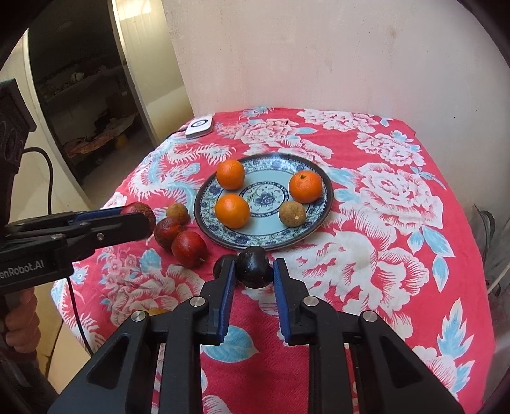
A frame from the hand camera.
If something moved straight from the lens to each object at the same pace, which trip, to the orange at (x=231, y=209) or the dark fruit at (x=254, y=272), would be slower?
Answer:
the orange
Stretching a string straight from the camera to each, which of the dark fruit at (x=254, y=272) or the orange at (x=231, y=209) needs more string?
Answer:
the orange
